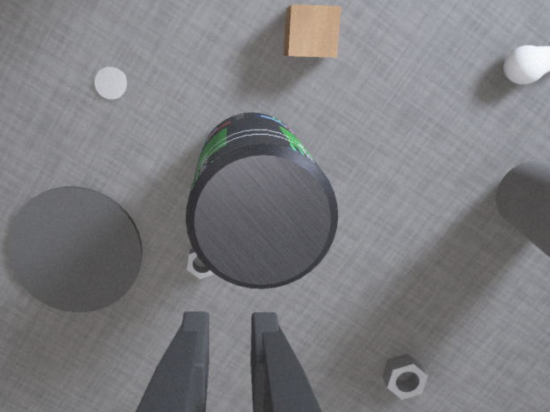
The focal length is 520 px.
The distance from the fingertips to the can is 0.08m.
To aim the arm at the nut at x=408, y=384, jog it 0.13m to the right and 0.16m down.
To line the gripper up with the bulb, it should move 0.17m to the right and 0.07m up.
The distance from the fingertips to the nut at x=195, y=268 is 0.20m.
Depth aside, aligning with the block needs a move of 0.04m to the right and 0.08m up.
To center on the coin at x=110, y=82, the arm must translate left.
